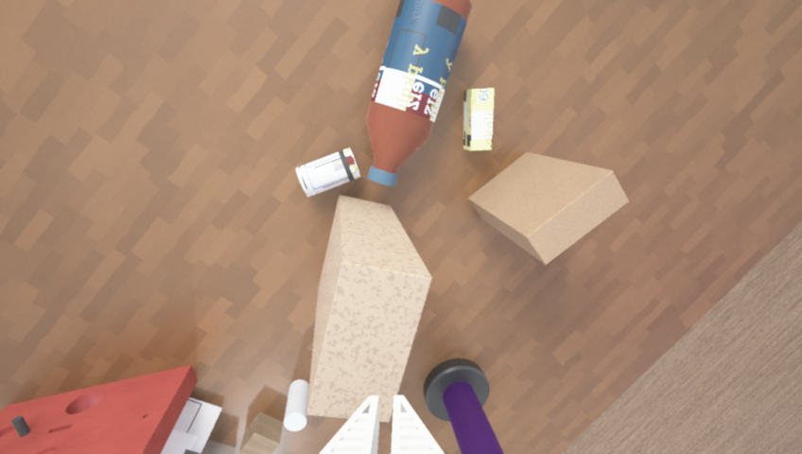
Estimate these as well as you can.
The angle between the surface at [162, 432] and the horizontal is 90 degrees.
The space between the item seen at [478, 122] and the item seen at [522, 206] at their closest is 38 millimetres.
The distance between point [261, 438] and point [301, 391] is 73 millimetres.
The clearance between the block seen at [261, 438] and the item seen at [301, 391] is 43 millimetres.
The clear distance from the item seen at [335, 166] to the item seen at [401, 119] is 8 millimetres.
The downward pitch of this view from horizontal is 71 degrees.
